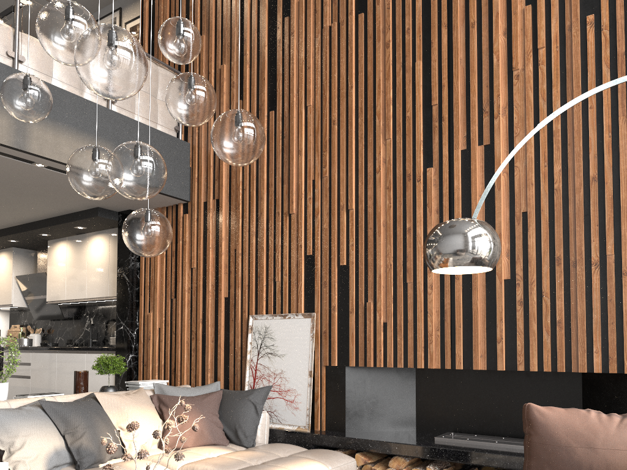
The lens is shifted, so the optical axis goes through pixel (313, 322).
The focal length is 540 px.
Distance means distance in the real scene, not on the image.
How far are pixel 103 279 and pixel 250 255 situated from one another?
234 centimetres

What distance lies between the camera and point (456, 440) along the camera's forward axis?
13.0 ft

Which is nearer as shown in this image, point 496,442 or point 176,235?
point 496,442

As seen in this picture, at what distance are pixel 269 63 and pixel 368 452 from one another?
3.62 metres

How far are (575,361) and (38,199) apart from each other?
5.11 m

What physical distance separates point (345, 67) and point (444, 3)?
898 millimetres

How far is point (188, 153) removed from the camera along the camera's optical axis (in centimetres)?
548

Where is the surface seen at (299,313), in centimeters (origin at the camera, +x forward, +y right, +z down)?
(463, -12, -7)

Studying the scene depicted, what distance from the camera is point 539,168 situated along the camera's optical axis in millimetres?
3643

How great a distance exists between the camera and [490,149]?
151 inches

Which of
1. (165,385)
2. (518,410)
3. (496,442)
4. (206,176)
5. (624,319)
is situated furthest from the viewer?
(206,176)

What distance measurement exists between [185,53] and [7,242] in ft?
20.6

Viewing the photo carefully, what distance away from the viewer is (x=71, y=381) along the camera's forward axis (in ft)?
20.7

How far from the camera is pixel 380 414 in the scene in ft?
14.7

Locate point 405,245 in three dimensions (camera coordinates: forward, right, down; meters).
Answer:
(4.17, 0.71, -0.60)

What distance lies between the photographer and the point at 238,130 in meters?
2.23

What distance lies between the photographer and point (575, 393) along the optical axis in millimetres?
3872

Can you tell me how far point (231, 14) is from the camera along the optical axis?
5.28m

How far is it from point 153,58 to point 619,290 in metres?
4.60

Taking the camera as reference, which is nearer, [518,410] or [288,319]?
[518,410]

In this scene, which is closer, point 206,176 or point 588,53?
point 588,53

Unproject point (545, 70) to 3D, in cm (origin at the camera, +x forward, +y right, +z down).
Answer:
(364, 158, -171)

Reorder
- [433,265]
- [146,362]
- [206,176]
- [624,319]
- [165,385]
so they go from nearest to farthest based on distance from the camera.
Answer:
[433,265], [624,319], [165,385], [206,176], [146,362]
